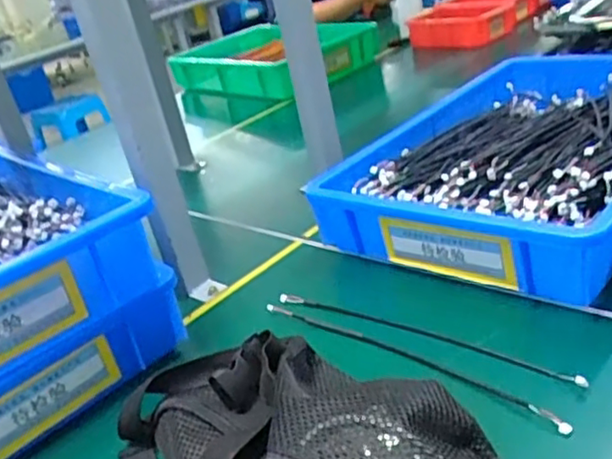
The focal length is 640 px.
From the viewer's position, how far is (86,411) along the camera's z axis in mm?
525

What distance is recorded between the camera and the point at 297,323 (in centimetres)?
56.2

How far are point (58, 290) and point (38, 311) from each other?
2.0 centimetres

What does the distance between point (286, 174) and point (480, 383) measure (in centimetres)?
66.0

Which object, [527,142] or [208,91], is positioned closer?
[527,142]

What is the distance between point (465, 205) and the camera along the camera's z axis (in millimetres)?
589

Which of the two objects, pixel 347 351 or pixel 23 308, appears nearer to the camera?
pixel 23 308

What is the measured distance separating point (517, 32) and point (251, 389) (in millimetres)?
1124

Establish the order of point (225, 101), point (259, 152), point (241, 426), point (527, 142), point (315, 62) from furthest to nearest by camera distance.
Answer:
point (225, 101) > point (259, 152) > point (315, 62) > point (527, 142) > point (241, 426)

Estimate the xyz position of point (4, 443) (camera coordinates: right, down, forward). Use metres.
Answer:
(-0.226, 0.160, 0.481)

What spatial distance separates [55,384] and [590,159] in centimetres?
47.6

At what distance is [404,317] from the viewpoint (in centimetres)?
53.4

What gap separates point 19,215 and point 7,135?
1.200 ft

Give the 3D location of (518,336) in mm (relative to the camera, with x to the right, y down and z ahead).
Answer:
(159, 80, 480)

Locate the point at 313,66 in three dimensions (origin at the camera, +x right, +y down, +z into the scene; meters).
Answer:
(0.008, -0.192, 0.756)

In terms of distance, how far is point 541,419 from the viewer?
1.339 ft

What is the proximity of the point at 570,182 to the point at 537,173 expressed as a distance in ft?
0.183

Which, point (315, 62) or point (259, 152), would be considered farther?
point (259, 152)

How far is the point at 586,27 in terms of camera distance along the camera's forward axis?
839mm

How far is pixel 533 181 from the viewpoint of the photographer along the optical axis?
576 mm

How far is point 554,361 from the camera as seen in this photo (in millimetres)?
449

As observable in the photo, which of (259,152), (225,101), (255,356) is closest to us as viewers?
(255,356)

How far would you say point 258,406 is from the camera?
43.7 centimetres
